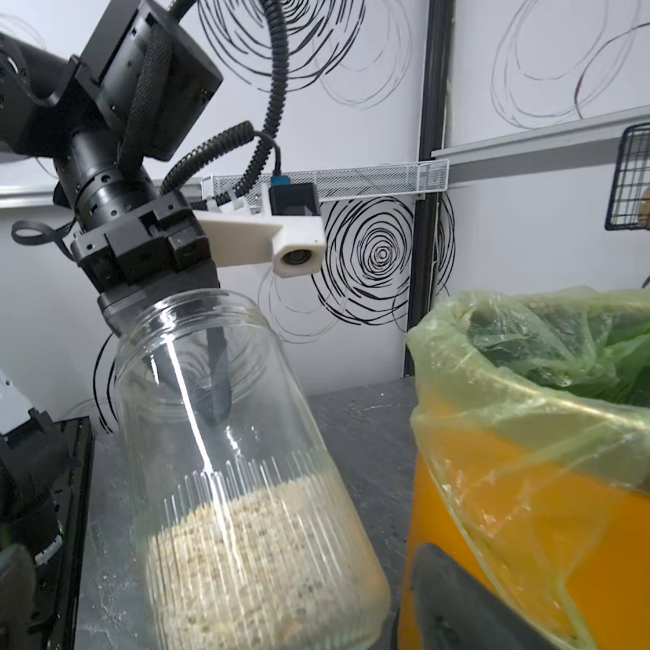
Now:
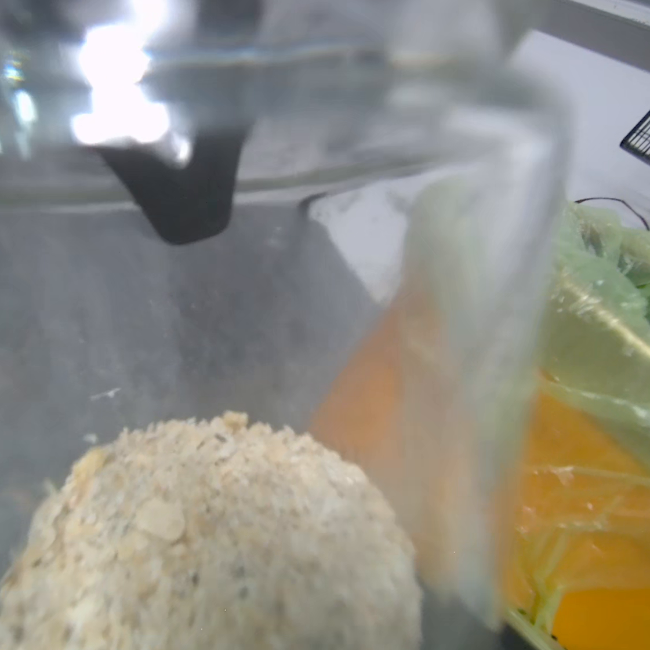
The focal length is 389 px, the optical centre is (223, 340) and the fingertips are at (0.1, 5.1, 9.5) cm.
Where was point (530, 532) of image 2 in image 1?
[500, 534]
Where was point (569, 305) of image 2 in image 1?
[447, 366]
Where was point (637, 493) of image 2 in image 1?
[534, 471]
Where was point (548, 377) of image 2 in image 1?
[438, 414]
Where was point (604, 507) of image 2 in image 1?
[523, 490]
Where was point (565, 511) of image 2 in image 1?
[506, 506]
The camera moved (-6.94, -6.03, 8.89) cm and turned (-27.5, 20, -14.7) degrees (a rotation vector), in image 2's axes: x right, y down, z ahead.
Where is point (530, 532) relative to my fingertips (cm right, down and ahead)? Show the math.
Same point in image 1: (500, 534)
Lens distortion: small
Corrected for the turn = (500, 534) rotated by (27.5, -20, 14.7) degrees = (289, 355)
Disparity in x = 289 - 530 = -241 px
Pixels from centre = 289 - 223 = 66 px
Depth = (focal length × move right - pixels from centre × move ahead) / disparity = (389 × (-6.94) - 66 × 8.89) / (-241) = (-2699.66 - 586.74) / (-241) = -3286.4 / (-241) = 13.6 cm
Right of the camera ≈ 10.8 cm
Down from the camera ≈ 6.3 cm
From the fingertips = (right, down, depth) - fingertips = (10.8, 6.3, 13.6) - (0.1, 5.1, 9.5) = (10.7, 1.2, 4.1) cm
Between the fingers? no
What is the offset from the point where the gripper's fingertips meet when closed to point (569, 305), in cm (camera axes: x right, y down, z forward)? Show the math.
Same point in image 1: (447, 366)
Lens distortion: small
Corrected for the turn = (447, 366) rotated by (27.5, -20, 14.7) degrees = (308, 217)
Disparity in x = 308 - 569 = -261 px
Pixels from centre = 308 - 223 = 85 px
Depth = (focal length × move right - pixels from centre × move ahead) / disparity = (389 × (-6.94) - 85 × 8.89) / (-261) = (-2699.66 - 755.65) / (-261) = -3455.31 / (-261) = 13.2 cm
Right of the camera = (x - centre x) × depth / focal length = (569 - 223) × 13.2 / 389 = 11.7 cm
Down from the camera = (y - centre y) × depth / focal length = (305 - 340) × 13.2 / 389 = -1.2 cm
From the fingertips = (right, down, depth) - fingertips = (11.7, -1.2, 13.2) - (0.1, 5.1, 9.5) = (11.6, -6.3, 3.7) cm
Between the fingers? no
